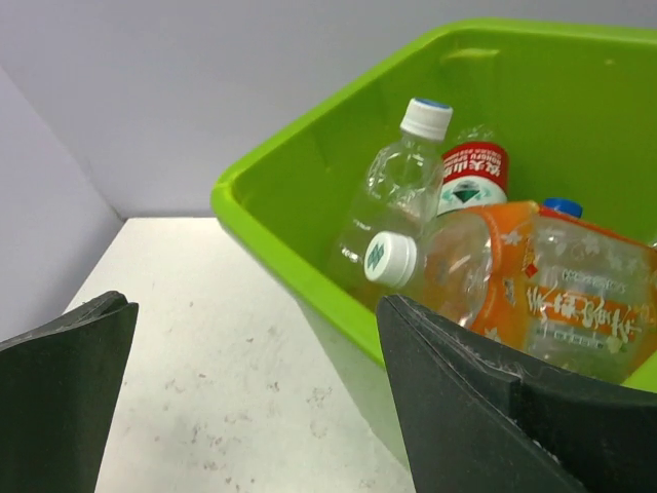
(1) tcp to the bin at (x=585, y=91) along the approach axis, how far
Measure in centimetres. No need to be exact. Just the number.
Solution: 23
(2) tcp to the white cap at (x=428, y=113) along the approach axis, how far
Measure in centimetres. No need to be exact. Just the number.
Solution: 18
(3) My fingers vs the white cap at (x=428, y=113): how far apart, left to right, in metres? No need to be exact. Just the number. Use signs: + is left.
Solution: -0.11
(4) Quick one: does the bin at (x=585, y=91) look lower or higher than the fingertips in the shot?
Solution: higher
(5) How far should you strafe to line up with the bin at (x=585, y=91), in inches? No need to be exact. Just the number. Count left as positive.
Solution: -10
